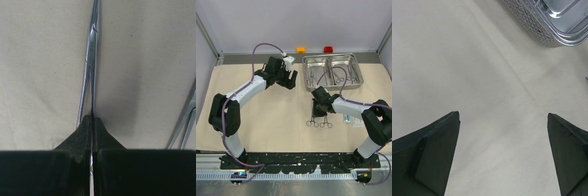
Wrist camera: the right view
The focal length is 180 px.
the tray at column 563, row 25 side-to-side offset (inches): right 3.5
the tray at column 563, row 25 z-depth (inches): 10.6
